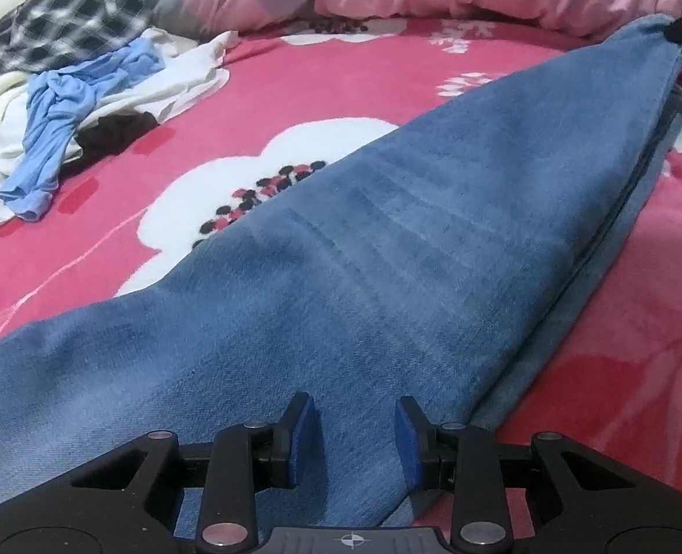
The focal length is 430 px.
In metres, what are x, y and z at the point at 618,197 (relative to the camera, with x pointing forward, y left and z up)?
(0.217, -0.163, 0.050)

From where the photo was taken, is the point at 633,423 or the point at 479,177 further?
the point at 479,177

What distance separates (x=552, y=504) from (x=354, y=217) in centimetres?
16.6

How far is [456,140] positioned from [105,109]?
38.1cm

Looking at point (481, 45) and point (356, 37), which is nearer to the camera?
point (481, 45)

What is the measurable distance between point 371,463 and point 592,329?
11.7 centimetres

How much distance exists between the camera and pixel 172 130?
38.5 centimetres

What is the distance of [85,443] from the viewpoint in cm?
13.4

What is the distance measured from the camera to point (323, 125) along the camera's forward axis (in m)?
0.33

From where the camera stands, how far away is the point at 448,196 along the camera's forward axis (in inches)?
8.60

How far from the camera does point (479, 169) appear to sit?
22.9 centimetres

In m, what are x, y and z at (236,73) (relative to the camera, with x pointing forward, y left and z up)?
(0.470, 0.125, 0.244)

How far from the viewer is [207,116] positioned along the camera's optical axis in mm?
389

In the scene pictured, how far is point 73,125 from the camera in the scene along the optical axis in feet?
1.30

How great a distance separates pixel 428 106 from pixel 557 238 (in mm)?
181

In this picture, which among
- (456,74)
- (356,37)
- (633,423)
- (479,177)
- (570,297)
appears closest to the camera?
(633,423)

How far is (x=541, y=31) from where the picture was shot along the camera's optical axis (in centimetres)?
42.3

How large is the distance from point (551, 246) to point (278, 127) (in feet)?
0.78

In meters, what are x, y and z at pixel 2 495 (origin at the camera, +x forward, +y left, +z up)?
(0.114, 0.133, -0.081)

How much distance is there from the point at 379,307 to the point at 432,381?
0.129 ft

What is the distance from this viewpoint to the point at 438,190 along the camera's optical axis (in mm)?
222

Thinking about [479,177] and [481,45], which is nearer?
[479,177]

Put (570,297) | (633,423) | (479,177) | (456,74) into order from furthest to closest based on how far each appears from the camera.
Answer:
(456,74), (479,177), (570,297), (633,423)
